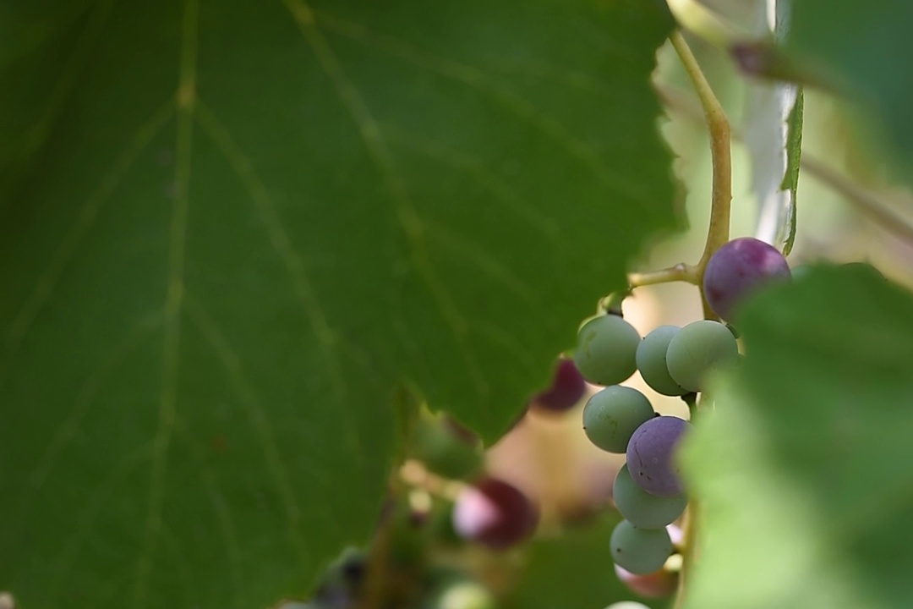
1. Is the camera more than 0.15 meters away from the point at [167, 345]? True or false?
true
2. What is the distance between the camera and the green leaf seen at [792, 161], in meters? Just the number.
0.252
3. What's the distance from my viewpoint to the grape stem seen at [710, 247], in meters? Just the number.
0.246
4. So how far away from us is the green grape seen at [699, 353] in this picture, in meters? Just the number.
0.230
